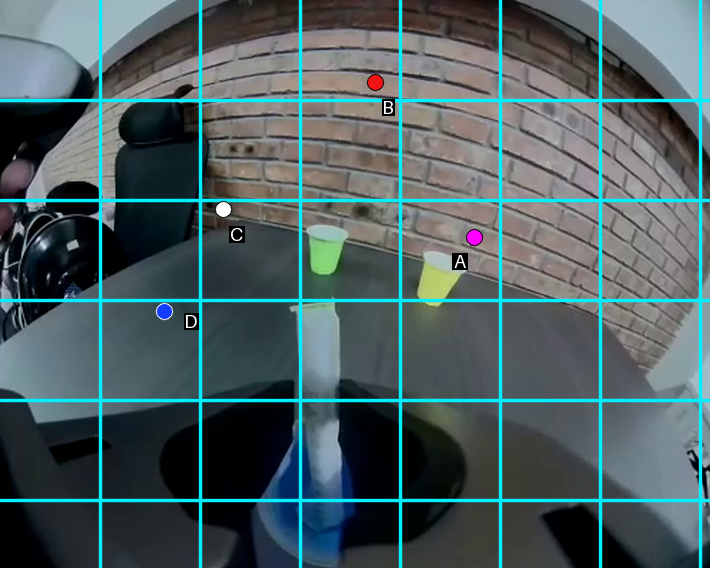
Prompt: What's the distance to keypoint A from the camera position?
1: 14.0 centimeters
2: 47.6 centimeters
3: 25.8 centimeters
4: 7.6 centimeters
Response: 2

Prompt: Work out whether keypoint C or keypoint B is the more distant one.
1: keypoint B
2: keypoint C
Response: 2

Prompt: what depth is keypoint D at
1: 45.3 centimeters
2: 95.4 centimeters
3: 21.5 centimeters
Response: 3

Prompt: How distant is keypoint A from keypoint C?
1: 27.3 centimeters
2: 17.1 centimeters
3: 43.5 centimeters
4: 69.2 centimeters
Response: 4

